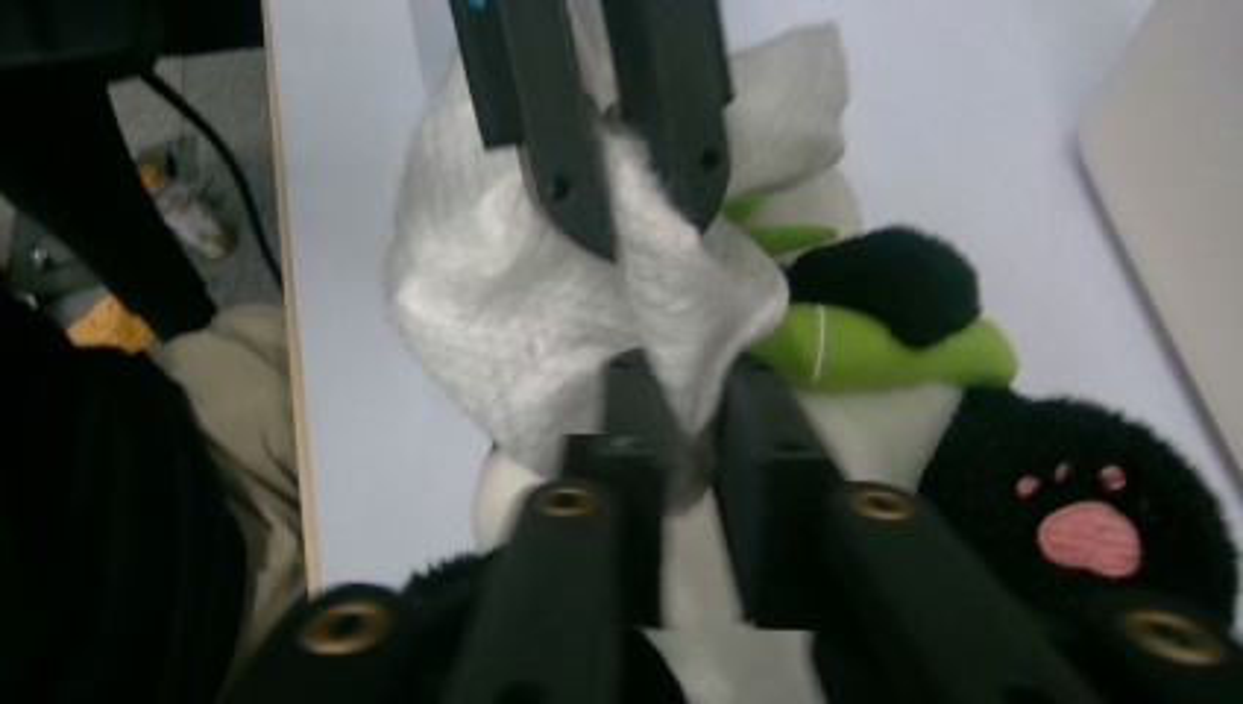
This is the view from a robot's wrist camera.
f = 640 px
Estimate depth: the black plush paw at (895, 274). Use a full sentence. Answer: Measured from the camera, the black plush paw at (895, 274) is 14.3 centimetres away.
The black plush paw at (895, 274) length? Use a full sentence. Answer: The maximum extent of the black plush paw at (895, 274) is roughly 3.9 centimetres.
